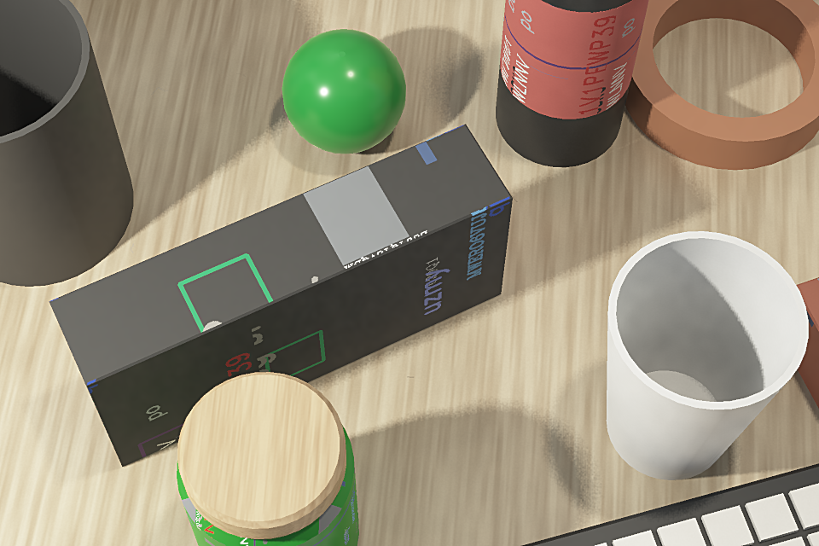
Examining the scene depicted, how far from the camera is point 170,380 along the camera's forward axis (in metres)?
0.594

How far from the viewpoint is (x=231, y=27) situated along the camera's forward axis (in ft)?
2.458

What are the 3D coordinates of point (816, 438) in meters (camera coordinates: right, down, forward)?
(0.173, 0.070, 0.646)

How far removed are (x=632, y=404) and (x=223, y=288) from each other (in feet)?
0.533

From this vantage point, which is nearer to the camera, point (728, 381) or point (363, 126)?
point (728, 381)

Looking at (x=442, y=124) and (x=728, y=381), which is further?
(x=442, y=124)

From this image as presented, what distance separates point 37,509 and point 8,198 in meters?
0.129

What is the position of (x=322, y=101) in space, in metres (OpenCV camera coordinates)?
(-0.038, -0.076, 0.670)

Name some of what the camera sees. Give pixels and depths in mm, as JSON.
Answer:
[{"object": "ball", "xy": [344, 91], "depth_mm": 668}, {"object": "jar", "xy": [267, 466], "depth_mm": 536}]

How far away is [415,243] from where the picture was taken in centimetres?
59.8

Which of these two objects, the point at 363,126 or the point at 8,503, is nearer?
the point at 8,503

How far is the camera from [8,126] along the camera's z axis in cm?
70.8

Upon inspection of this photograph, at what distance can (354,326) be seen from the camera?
633 millimetres

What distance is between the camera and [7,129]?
709mm

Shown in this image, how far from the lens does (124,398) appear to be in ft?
1.930

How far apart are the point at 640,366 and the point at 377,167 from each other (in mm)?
143

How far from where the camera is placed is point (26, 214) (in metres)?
0.628

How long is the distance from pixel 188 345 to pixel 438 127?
199mm
